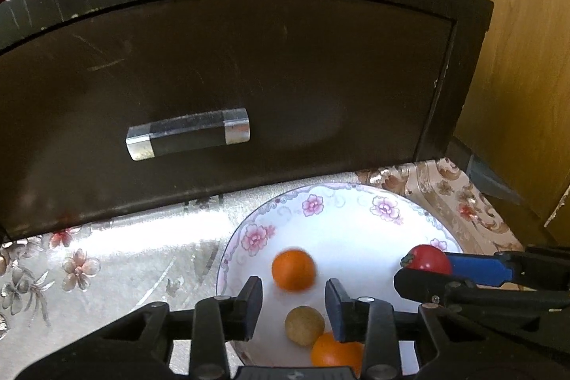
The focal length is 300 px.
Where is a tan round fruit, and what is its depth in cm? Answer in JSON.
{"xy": [304, 326], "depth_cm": 17.0}
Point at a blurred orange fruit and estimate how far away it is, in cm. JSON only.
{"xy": [293, 270], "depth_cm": 20.1}
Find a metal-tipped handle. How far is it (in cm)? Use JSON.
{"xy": [187, 134], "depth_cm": 19.2}
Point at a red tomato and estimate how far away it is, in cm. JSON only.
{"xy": [429, 258], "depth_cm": 16.5}
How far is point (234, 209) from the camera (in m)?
0.253
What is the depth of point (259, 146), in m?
0.238
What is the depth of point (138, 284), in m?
0.208
